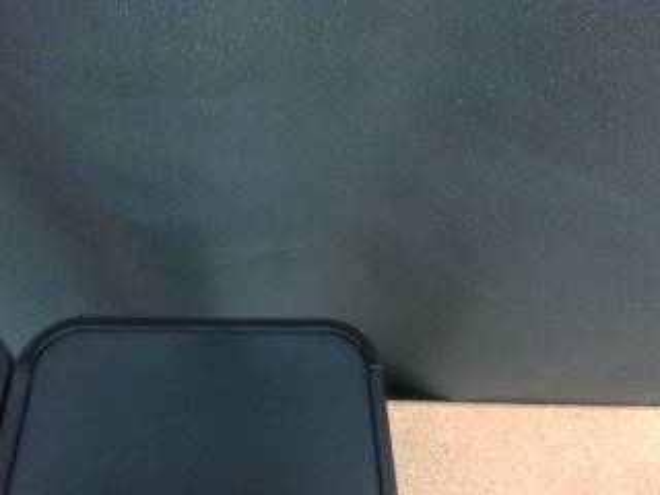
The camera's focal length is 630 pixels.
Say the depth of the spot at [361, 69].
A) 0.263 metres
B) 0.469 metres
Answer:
A) 0.263 metres
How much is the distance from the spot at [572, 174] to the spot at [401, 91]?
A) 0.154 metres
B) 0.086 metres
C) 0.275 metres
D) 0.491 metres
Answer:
B) 0.086 metres
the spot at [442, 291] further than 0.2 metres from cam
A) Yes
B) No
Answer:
A) Yes
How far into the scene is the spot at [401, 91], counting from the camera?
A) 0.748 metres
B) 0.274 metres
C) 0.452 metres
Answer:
B) 0.274 metres
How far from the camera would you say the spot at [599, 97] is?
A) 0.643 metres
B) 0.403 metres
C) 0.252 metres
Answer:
C) 0.252 metres
